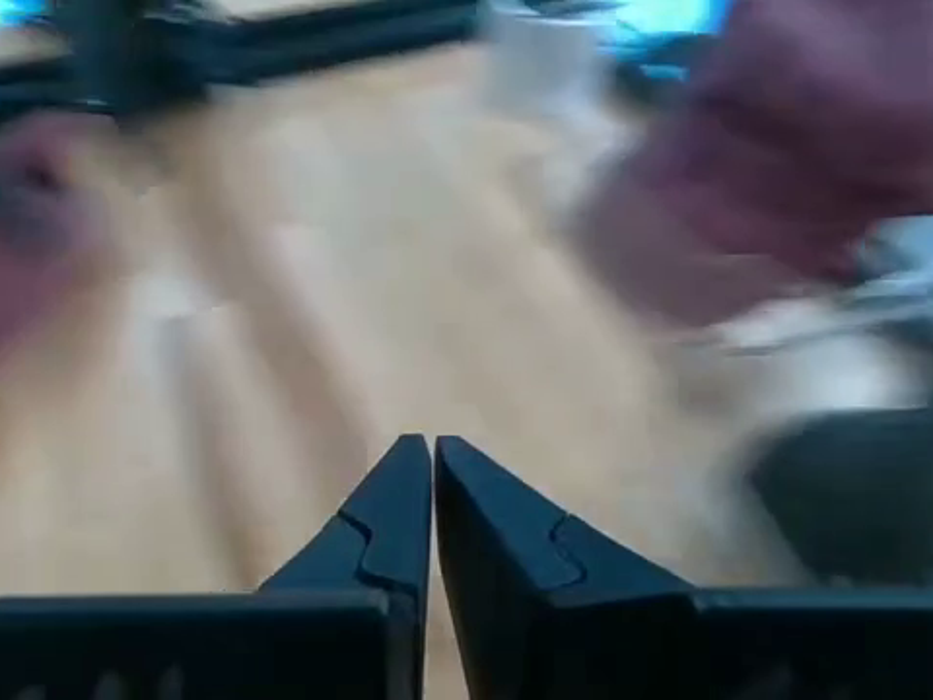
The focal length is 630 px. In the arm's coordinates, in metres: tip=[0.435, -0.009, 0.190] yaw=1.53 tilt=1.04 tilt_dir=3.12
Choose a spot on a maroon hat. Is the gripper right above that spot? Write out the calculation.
Maroon hat: at (823, 137)
Where the gripper would land: (416, 689)
Offset right in the picture: about 0.193 m
Offset up in the picture: about 0.206 m
Picture right, in the arm's axes = (cos(yaw), sin(yaw)) = (cos(1.53), sin(1.53)) = (0.041, 0.999)
Picture up, in the arm's axes = (-sin(yaw), cos(yaw)) = (-0.999, 0.041)
Move = offset right * picture right + offset up * picture up = 0.193 * (0.041, 0.999) + 0.206 * (-0.999, 0.041) = (-0.198, 0.201) m
Goal = tip + move = (0.435, -0.009) + (-0.198, 0.201) = (0.237, 0.192) m
Distance to move = sqrt((-0.198)^2 + 0.201^2) = 0.282 m
Lined up (within 0.02 m)? 0.282 >= 0.02, so no
